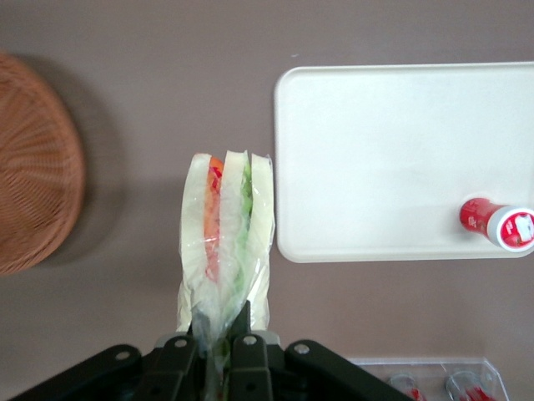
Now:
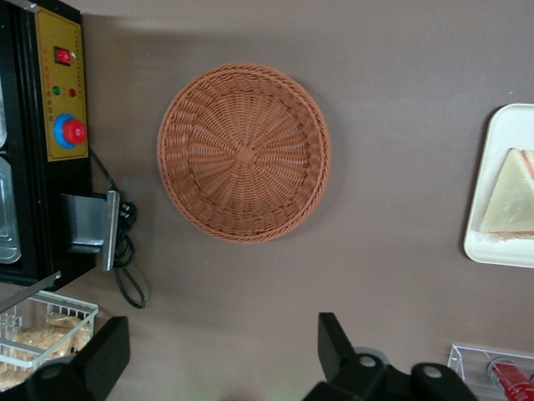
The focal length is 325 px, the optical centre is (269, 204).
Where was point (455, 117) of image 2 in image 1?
[239, 91]
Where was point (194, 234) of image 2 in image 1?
out of view
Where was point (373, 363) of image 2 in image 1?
on the gripper
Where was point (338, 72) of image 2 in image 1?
[88, 45]
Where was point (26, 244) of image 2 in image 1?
out of view
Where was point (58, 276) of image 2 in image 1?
out of view
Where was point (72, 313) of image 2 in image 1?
out of view
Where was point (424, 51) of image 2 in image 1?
[186, 12]
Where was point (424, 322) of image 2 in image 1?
hidden
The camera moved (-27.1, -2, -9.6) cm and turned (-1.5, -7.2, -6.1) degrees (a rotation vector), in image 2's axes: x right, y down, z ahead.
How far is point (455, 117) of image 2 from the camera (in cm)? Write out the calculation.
Same point in image 1: (239, 91)
Lens distortion: small
Corrected for the turn = (239, 91) rotated by (1.5, 7.2, 6.1) degrees = (292, 81)
Shift in x = 292 − 455 = -163 px
Pixels from centre = 292 − 269 = 23 px
Depth = (focal length × move right − pixels from centre × move ahead) / shift = (325 × (-27.1) − 23 × (-9.6)) / (-163) = (-8807.5 − (-220.8)) / (-163) = -8586.7 / (-163) = 52.7 cm
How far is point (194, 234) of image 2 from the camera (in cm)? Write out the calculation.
Same point in image 1: out of view, so can't triangulate
Depth by eye ≈ 63.9 cm
